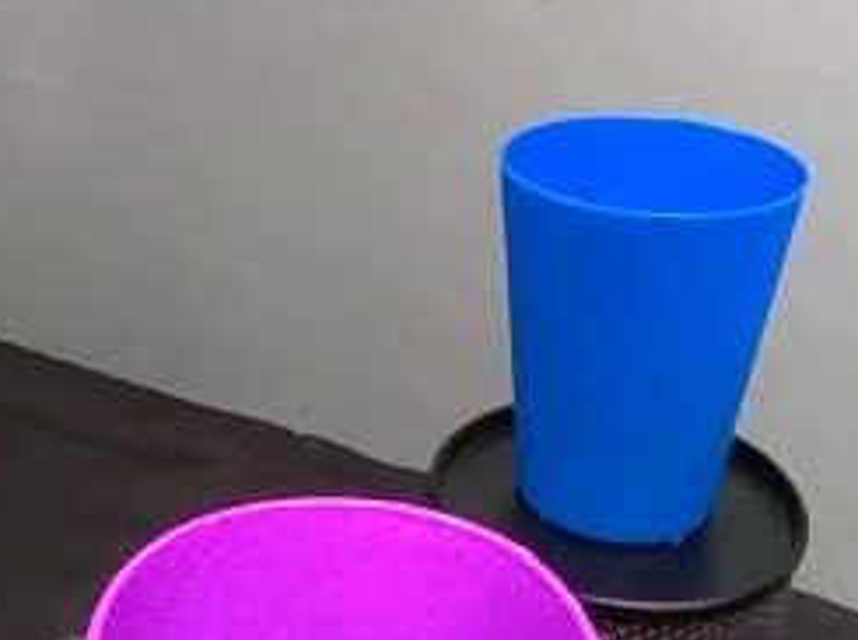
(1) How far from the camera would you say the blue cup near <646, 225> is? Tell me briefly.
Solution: The camera is separated from the blue cup near <646, 225> by 26.5 cm.
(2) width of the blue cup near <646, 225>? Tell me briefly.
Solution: In reality, the blue cup near <646, 225> is 5.0 cm wide.
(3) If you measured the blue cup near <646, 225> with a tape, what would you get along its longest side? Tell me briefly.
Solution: At its longest, the blue cup near <646, 225> measures roughly 9.7 cm.
